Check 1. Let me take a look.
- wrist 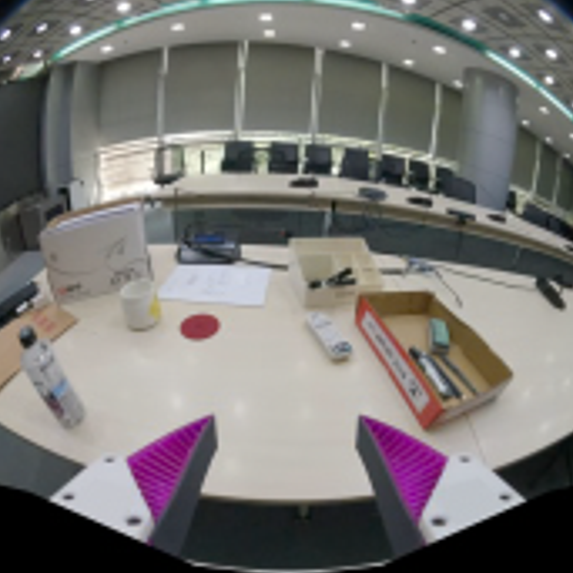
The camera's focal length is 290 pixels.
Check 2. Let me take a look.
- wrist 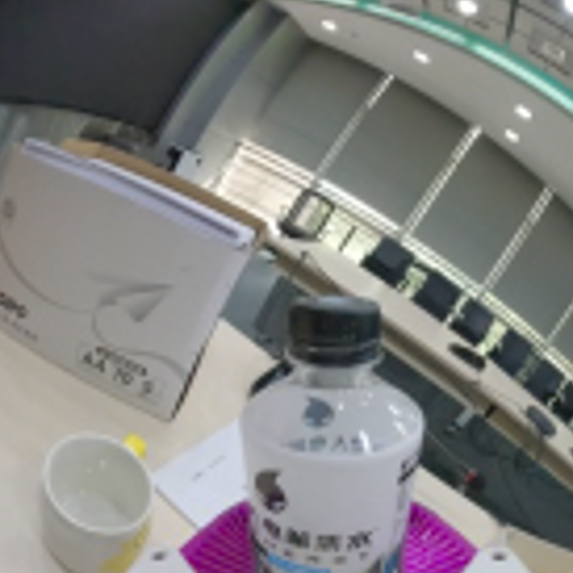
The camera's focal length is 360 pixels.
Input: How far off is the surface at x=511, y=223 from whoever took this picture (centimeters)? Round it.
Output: 430 centimeters
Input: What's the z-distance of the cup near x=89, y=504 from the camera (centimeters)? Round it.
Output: 23 centimeters
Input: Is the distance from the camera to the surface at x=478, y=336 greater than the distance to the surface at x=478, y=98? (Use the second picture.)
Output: Yep
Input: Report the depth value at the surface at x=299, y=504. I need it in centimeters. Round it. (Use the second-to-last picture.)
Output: 32 centimeters
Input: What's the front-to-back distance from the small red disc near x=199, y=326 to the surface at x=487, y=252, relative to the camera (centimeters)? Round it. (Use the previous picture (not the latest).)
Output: 201 centimeters
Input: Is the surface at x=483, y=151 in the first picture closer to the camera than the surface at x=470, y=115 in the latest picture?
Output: Yep
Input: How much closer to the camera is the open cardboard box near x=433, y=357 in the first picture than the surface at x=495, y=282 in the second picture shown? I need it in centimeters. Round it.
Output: 392 centimeters
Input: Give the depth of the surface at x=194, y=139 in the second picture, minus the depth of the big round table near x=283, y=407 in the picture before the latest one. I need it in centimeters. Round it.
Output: 376 centimeters
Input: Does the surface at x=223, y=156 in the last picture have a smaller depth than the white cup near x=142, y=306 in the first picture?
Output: Nope
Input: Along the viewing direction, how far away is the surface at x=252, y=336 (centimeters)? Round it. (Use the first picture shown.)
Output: 61 centimeters
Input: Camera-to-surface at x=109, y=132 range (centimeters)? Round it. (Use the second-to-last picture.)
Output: 407 centimeters
